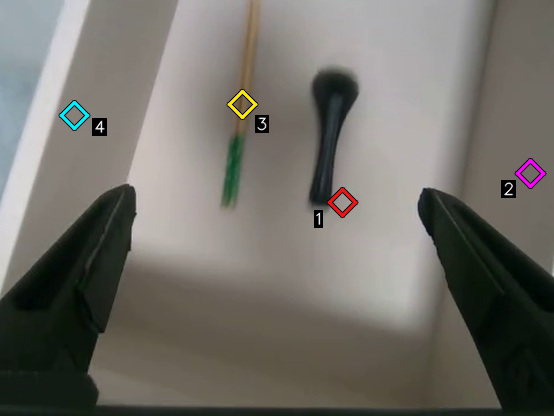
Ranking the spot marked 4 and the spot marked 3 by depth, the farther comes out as the spot marked 3.
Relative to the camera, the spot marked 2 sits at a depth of 292 mm.
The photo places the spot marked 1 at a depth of 390 mm.
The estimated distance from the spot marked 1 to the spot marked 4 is 253 mm.
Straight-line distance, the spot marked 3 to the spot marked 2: 258 mm.
